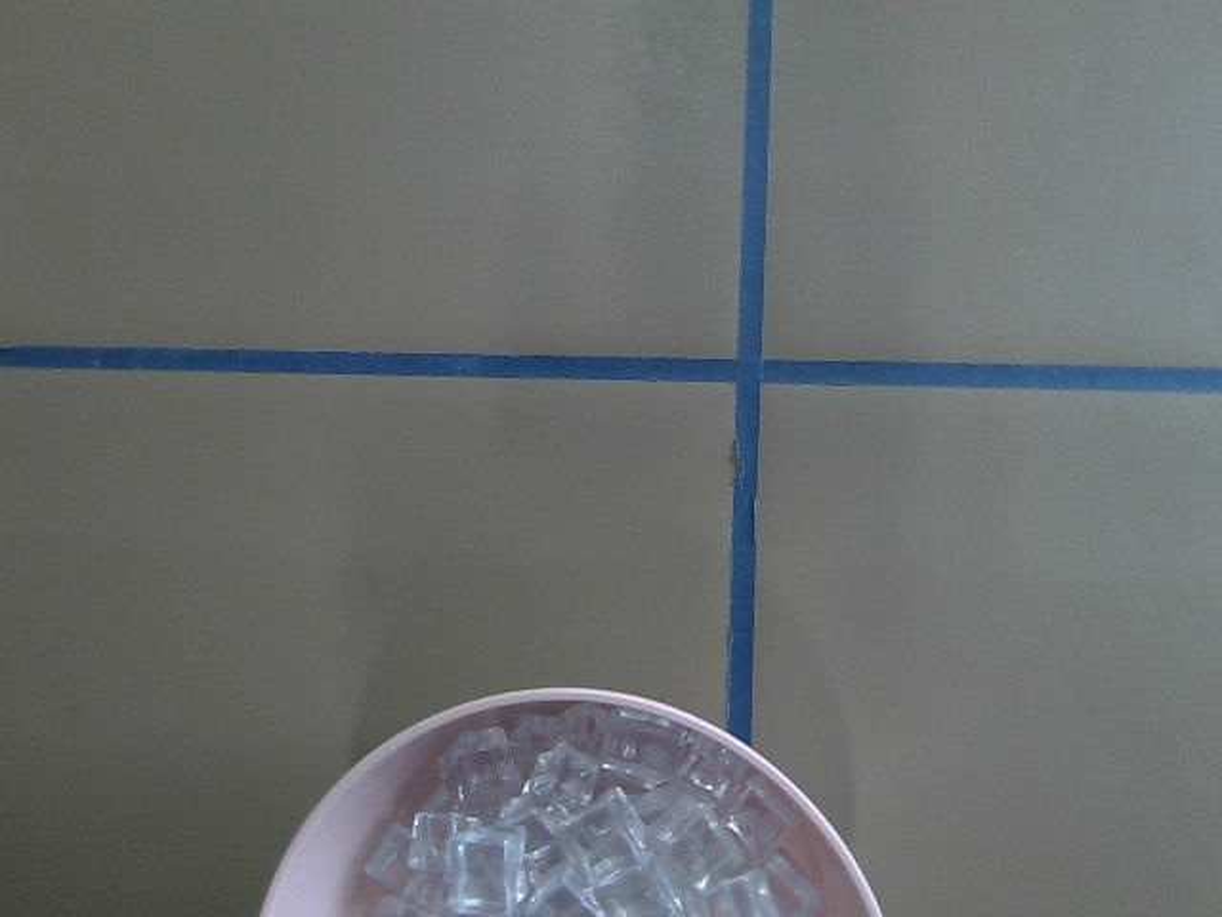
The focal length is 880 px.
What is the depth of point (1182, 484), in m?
0.355
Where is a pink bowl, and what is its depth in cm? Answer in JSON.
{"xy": [319, 883], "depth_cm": 30.1}
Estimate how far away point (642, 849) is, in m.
0.301
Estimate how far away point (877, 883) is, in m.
0.355
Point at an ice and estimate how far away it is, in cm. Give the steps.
Pixel: (485, 858)
Opposite edges: (447, 872), (522, 872)
Size in pixels = 522 - 447 = 75 px
Actual size ~ 2.6 cm
Distance = focal length * actual size / size in pixels = 880 * 2.6 / 75 = 30.5 cm
